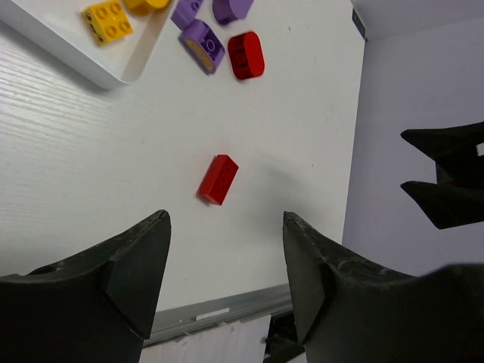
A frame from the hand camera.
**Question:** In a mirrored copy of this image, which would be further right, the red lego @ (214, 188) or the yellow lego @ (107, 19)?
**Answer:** the yellow lego

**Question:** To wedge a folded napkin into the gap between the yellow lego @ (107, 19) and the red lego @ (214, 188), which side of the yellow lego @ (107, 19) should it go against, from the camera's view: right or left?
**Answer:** right

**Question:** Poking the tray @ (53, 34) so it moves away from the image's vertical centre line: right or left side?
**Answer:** right

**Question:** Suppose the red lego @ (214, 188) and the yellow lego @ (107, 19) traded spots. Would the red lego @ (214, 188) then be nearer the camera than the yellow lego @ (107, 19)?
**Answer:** yes

